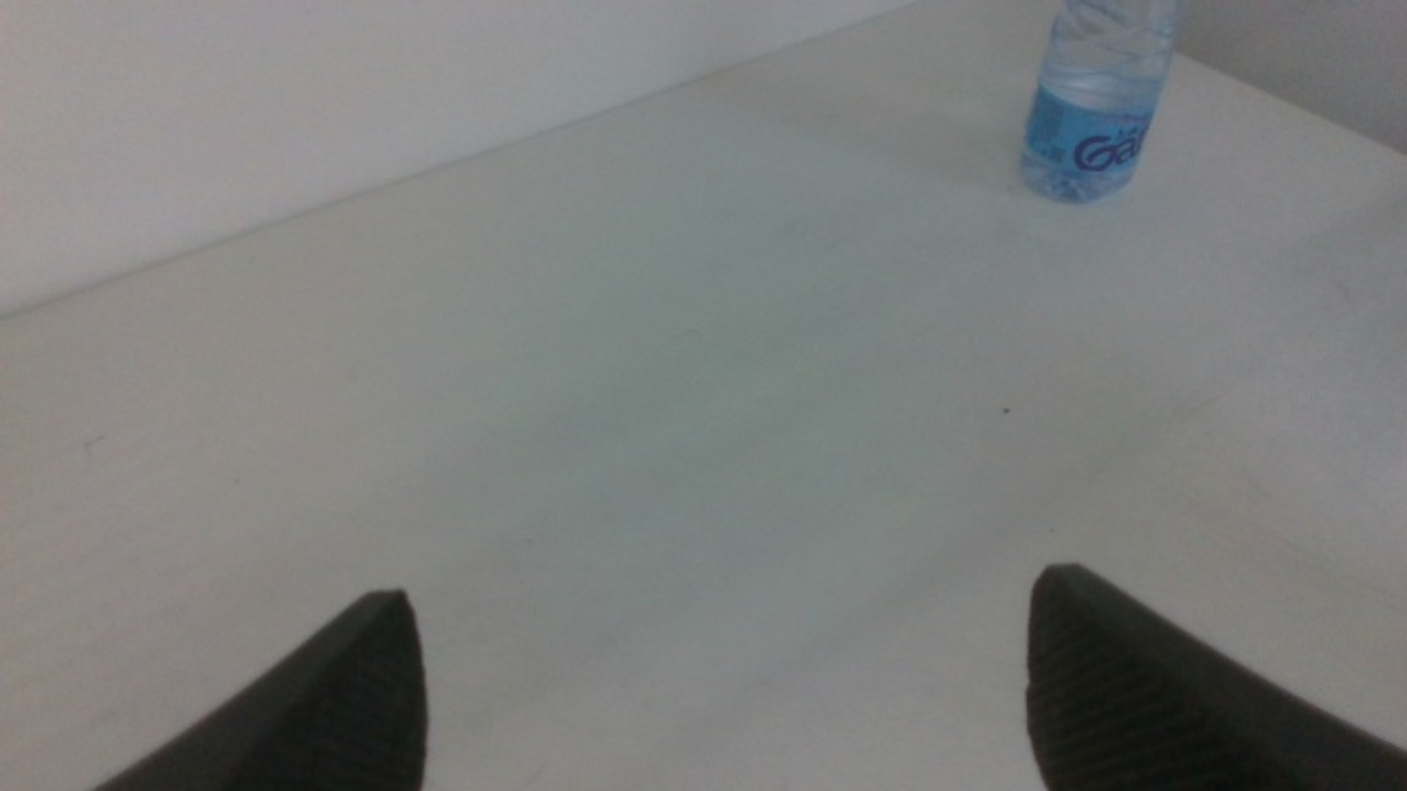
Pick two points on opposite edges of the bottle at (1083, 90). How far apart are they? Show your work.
Physical span ~ 6.2 cm
Edge pixels: (1038, 79), (1153, 109)
Span in pixels = sqrt((1153 - 1038)**2 + (109 - 79)**2) = 119 px
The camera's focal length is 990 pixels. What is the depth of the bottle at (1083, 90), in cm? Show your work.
Distance = focal length * physical span / span in pixels = 990 * 6.2 / 119 = 51.6 cm
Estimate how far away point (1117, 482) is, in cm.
44.8
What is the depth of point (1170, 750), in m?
0.09
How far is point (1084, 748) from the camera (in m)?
0.10
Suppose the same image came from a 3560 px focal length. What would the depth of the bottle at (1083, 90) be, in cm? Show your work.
Distance = focal length * physical span / span in pixels = 3560 * 6.2 / 119 = 185.5 cm
